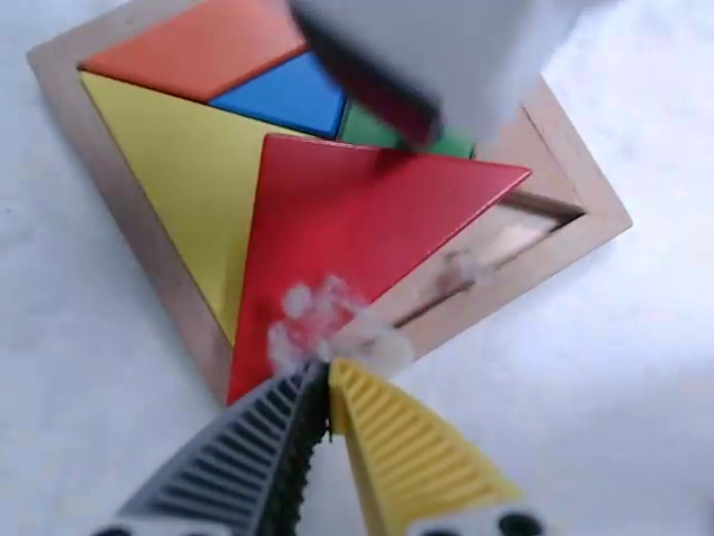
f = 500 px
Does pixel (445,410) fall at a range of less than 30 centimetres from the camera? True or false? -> true
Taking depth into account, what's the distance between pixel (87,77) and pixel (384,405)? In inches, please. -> 4.4 inches
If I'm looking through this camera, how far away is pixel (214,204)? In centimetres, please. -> 12.9 centimetres
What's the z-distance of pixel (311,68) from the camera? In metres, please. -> 0.134 metres
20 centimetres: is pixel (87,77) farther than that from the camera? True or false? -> false
